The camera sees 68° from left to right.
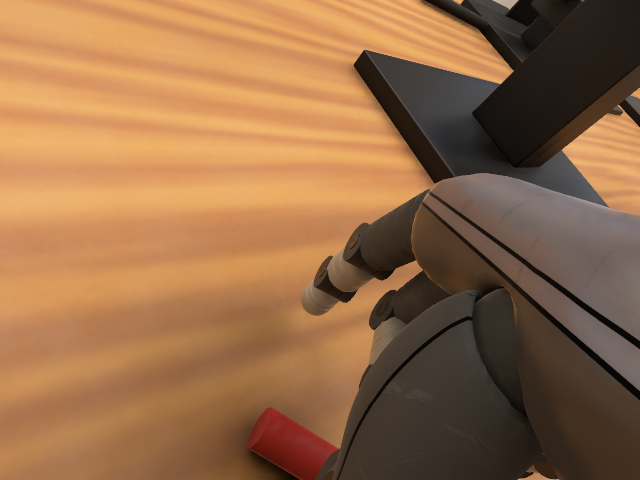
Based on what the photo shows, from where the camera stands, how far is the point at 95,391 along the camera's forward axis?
0.15m

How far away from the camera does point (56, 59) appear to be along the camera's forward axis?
229 millimetres

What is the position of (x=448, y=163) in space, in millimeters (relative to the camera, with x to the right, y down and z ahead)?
(99, -59, 363)

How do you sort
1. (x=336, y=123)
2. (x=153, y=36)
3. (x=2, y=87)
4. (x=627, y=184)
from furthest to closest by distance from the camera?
(x=627, y=184) → (x=336, y=123) → (x=153, y=36) → (x=2, y=87)

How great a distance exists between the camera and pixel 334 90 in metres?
0.37

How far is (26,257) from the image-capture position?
167 mm

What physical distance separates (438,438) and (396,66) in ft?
1.31

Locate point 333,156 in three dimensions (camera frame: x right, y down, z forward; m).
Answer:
(0.009, -0.056, 0.314)

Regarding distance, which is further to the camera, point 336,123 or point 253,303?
point 336,123

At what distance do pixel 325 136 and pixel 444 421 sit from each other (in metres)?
0.27

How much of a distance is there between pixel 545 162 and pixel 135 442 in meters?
0.45

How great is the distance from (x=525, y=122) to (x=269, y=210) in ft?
0.94

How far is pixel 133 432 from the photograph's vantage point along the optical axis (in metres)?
0.15

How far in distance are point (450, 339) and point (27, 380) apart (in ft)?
0.44

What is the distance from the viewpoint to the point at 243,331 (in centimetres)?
19.8

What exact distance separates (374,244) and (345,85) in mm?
265

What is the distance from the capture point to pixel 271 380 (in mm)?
192

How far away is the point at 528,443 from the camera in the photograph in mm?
71

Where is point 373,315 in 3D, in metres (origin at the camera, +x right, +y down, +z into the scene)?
(0.019, 0.027, 0.170)

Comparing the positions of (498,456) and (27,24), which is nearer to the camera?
(498,456)

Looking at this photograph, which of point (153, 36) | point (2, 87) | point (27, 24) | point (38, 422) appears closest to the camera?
point (38, 422)

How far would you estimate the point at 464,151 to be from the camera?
0.39 meters

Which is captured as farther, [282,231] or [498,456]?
[282,231]
